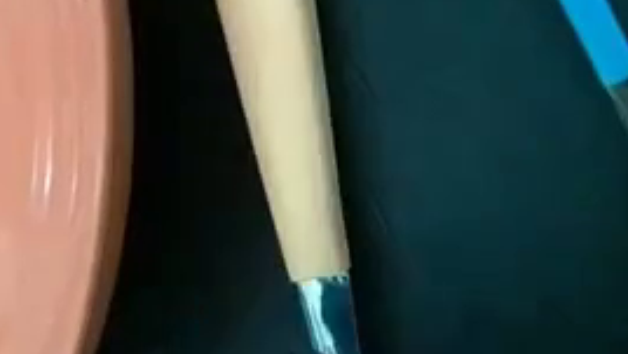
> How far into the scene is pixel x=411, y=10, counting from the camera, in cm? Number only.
13.2
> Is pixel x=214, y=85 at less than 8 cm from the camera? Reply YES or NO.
NO.
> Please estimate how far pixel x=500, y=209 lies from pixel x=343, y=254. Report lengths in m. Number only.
0.025
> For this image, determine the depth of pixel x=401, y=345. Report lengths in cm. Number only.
13.3
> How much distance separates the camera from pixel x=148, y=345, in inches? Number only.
6.0
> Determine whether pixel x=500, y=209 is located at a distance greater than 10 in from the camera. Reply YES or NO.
NO.
